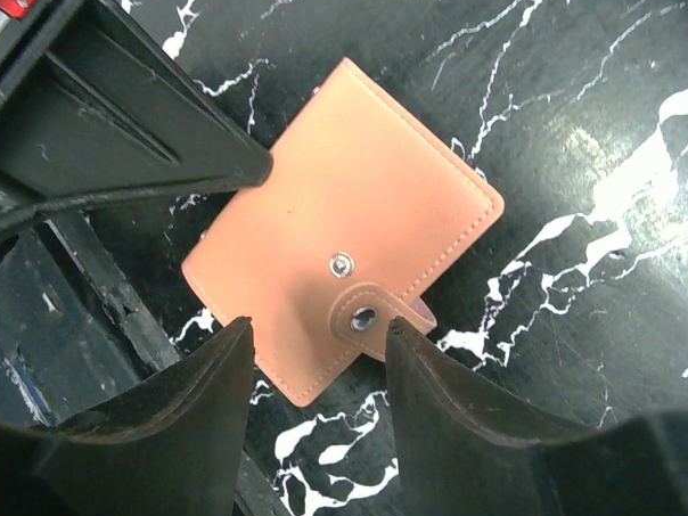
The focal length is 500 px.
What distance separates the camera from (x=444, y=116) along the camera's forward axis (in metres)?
0.173

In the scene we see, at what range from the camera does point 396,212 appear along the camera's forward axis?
0.538ft

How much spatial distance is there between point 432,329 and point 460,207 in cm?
4.6

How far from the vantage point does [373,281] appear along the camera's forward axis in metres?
0.169

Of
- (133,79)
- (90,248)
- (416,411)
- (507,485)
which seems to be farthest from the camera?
(90,248)

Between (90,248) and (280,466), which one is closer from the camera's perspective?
(280,466)

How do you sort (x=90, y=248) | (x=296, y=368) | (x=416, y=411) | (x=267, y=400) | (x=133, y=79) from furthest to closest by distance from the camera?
(x=90, y=248) > (x=267, y=400) > (x=296, y=368) > (x=133, y=79) > (x=416, y=411)

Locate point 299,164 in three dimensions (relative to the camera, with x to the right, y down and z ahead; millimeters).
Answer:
(-16, -33, 174)

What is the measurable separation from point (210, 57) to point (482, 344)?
15.7cm

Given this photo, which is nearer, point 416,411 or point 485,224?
point 416,411

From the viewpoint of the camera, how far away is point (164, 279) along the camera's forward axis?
0.726 ft

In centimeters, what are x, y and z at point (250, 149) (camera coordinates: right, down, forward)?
(-3.3, -3.8, 17.4)

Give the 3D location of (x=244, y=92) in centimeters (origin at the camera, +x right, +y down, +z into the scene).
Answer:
(-4.1, -6.7, 19.9)

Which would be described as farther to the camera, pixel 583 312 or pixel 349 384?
pixel 349 384

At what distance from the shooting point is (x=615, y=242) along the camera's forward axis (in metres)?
0.159

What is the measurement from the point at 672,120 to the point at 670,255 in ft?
0.134

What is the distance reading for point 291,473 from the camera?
0.207 m

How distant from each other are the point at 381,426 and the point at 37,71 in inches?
6.47

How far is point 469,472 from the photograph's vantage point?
0.213 ft

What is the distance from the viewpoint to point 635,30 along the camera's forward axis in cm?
15.2

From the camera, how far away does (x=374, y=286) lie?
16.7cm

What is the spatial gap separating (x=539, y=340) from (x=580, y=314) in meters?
0.015

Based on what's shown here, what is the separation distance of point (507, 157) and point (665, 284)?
6.2cm
